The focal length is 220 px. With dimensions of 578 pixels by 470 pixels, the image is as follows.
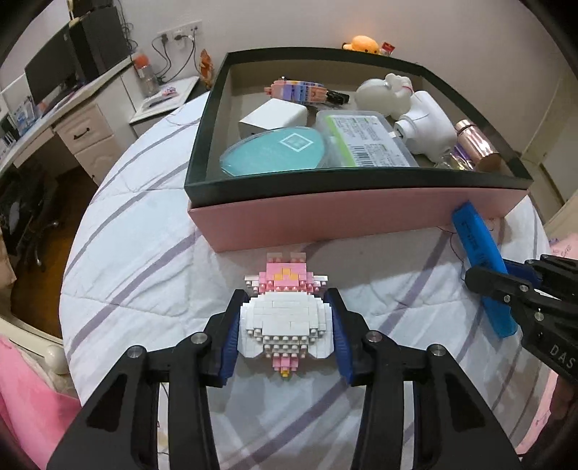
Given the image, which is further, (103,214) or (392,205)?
(103,214)

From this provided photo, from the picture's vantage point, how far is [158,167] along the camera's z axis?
171 mm

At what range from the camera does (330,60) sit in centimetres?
21.2

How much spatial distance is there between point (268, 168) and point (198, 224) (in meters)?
0.05

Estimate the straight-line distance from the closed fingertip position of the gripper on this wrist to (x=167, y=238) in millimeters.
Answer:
85

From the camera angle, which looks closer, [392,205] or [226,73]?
[392,205]

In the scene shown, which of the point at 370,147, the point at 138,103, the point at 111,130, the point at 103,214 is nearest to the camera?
the point at 370,147

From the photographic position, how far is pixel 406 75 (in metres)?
0.22

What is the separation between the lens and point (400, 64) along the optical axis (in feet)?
0.68

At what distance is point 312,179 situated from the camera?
3.51 inches

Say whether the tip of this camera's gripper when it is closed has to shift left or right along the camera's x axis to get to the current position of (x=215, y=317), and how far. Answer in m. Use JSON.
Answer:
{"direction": "left", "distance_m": 0.030}

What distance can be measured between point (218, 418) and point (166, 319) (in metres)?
0.06

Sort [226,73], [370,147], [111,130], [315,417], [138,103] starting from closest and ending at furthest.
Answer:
[315,417] < [370,147] < [226,73] < [111,130] < [138,103]

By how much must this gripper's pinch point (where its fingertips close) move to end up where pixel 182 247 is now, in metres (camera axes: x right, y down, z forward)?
(-0.064, -0.028, 0.002)

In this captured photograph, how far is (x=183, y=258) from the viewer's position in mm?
129

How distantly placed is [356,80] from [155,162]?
26.6 cm

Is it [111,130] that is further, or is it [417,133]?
[111,130]

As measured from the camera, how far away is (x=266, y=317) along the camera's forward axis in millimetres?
92

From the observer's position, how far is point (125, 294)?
4.55 inches

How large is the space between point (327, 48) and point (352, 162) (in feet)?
0.68

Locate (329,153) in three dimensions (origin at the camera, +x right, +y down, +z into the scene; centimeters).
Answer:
(2.8, -5.1, 12.6)

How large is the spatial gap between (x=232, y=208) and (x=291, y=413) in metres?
0.10

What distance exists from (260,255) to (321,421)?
0.330ft

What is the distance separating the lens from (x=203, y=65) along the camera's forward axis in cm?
77.7

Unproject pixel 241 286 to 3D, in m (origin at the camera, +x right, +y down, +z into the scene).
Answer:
(-0.023, 0.027, 0.121)

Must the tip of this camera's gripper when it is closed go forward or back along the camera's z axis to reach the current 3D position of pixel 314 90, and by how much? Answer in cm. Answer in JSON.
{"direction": "forward", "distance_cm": 3.8}

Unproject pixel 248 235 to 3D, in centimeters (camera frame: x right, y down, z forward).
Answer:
(-1.8, -0.1, 11.7)
